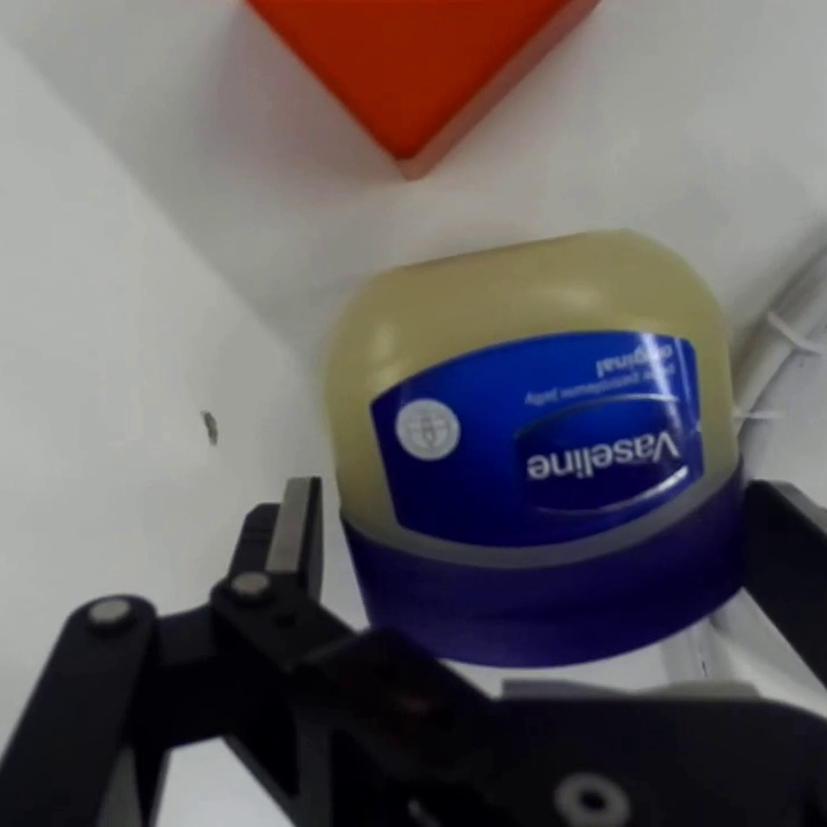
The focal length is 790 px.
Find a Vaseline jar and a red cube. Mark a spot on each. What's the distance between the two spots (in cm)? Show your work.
Vaseline jar: pixel (532, 299), depth ≈ 12.6 cm
Red cube: pixel (418, 70), depth ≈ 10.6 cm
Offset across the image ≈ 3.4 cm
Depth offset = 12.6 − 10.6 = 2.0 cm
Total distance = √(offset across the image² + depth offset²) = √(3.4² + 2.0²) = 3.9 cm
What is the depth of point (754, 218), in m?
0.155
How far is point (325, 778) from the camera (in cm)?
9.2
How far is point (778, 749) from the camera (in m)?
0.079
